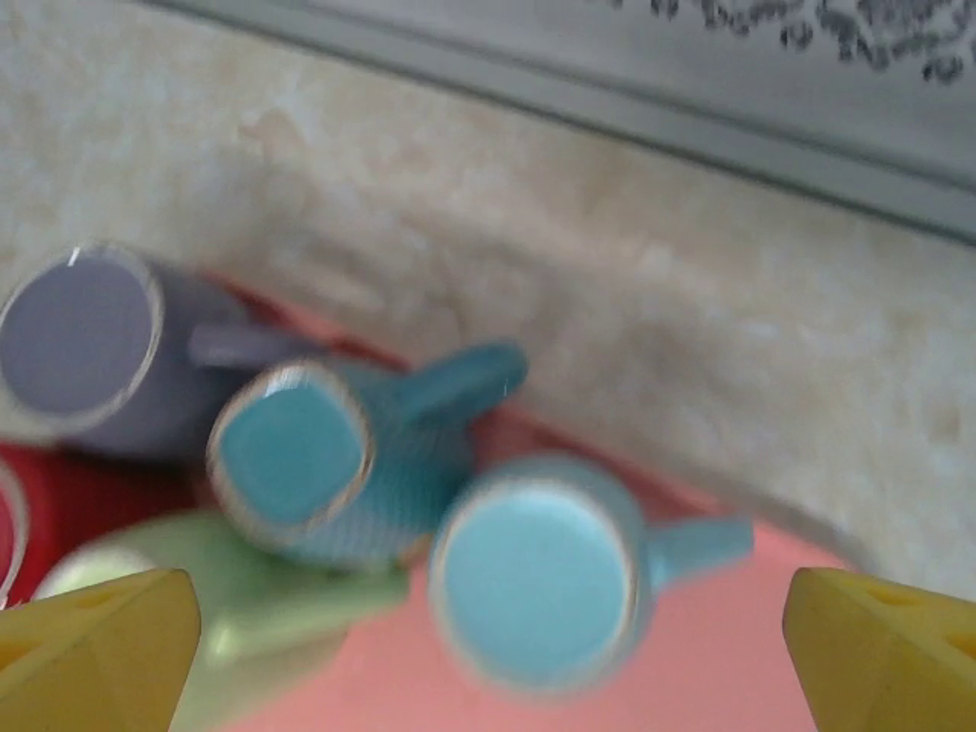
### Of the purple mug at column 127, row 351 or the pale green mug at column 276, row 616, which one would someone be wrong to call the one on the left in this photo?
the pale green mug

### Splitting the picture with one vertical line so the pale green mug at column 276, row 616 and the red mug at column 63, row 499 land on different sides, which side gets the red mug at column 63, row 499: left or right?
left

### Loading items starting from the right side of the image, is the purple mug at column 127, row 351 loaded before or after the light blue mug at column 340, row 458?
after

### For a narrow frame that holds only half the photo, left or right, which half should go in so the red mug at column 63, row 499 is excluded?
right

